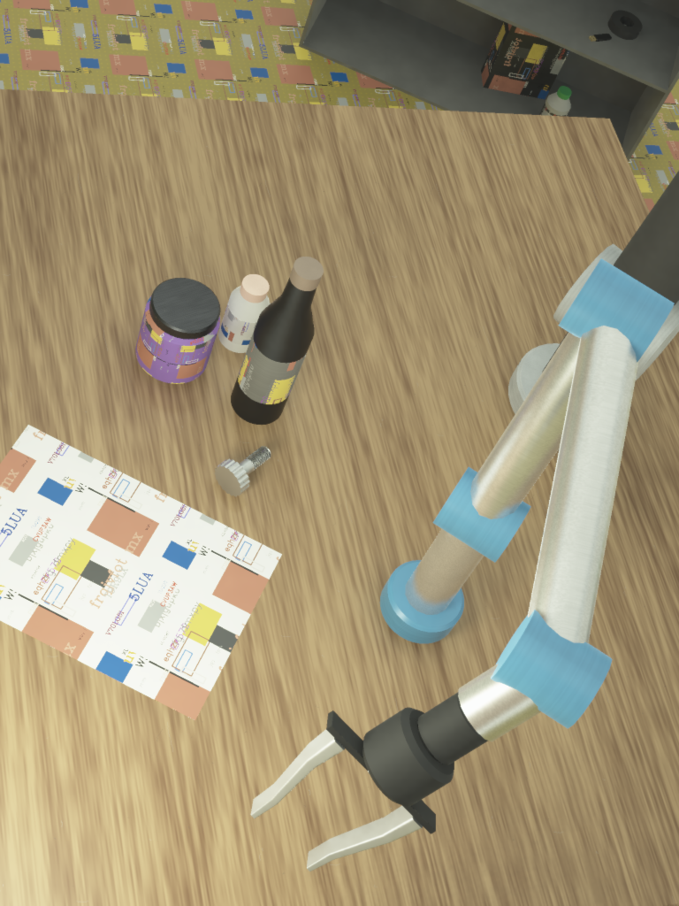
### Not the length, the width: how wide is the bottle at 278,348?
~0.06 m

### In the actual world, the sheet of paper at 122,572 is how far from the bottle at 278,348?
~0.28 m

